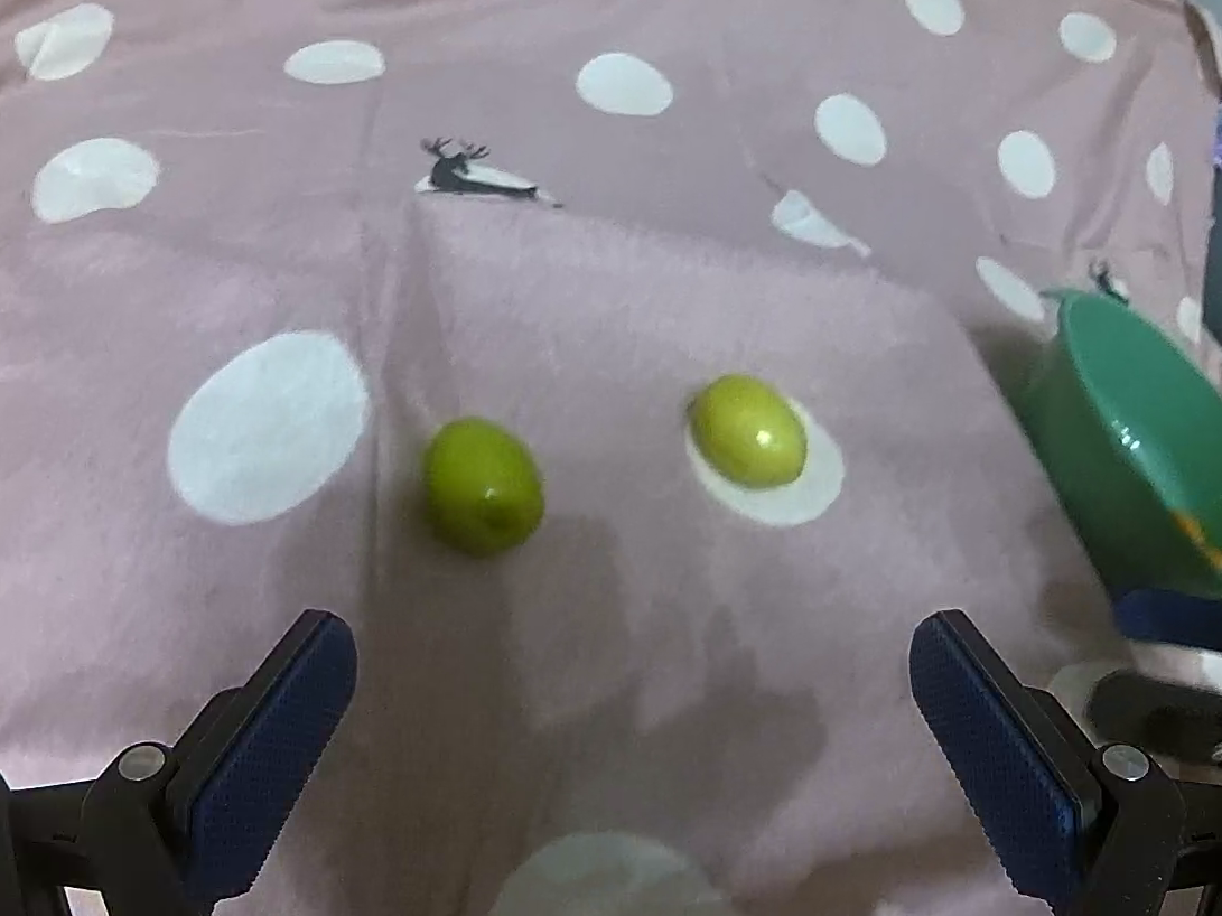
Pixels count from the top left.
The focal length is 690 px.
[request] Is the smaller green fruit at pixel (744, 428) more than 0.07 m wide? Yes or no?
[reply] No.
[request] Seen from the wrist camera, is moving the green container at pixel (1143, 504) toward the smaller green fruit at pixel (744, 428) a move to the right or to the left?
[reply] left
